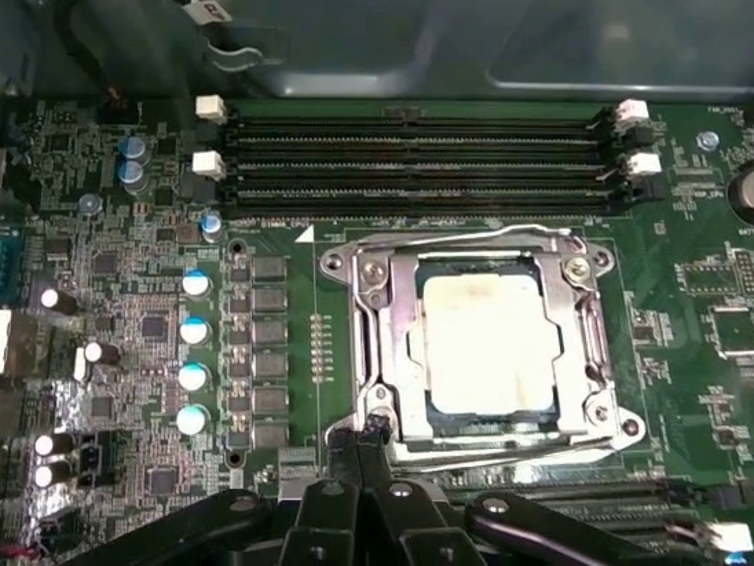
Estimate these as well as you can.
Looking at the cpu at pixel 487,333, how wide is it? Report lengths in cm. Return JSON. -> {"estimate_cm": 4.5}
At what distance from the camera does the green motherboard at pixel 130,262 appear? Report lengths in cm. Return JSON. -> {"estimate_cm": 18.2}
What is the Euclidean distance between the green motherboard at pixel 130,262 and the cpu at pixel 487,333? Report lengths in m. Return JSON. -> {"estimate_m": 0.120}
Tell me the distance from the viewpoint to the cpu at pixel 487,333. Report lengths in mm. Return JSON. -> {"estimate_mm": 175}
